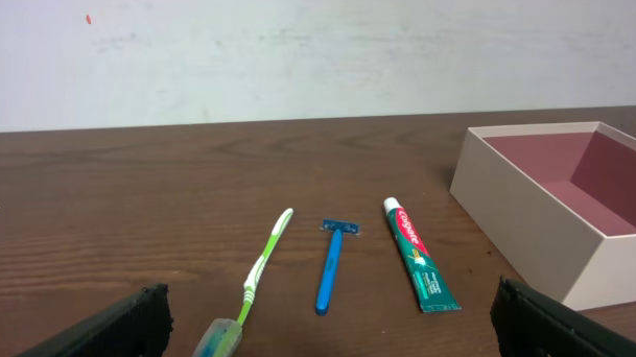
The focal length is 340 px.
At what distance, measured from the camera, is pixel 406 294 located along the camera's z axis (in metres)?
0.301

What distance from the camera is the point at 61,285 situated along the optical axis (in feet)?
0.992

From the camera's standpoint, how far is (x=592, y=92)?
0.712 metres

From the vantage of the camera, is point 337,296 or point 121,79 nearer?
point 337,296

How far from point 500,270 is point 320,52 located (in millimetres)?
421

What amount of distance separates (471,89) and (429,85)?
0.092 m

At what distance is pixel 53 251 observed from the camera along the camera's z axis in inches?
13.22

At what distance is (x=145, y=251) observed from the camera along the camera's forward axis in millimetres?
340

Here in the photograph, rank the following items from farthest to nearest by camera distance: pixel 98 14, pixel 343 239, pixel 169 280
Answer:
pixel 98 14, pixel 343 239, pixel 169 280

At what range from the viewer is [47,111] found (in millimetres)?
541

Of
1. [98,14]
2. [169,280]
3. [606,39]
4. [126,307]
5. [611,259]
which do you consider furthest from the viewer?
[606,39]

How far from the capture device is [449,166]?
1.622 ft

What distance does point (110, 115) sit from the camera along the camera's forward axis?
56.1 cm

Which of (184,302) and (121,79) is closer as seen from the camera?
(184,302)

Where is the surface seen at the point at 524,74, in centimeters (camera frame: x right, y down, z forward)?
(40.9, -20.5, 65.6)

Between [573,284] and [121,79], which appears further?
[121,79]

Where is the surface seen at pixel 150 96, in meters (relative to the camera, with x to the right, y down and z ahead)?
(-0.272, -0.133, 0.556)

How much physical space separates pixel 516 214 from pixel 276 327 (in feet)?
0.794

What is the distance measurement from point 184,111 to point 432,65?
0.446 meters

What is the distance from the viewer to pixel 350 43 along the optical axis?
0.564 meters

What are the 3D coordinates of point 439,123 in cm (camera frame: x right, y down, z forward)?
(22.5, -10.2, 62.5)

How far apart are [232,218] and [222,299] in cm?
10.9

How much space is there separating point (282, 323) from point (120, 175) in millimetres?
316
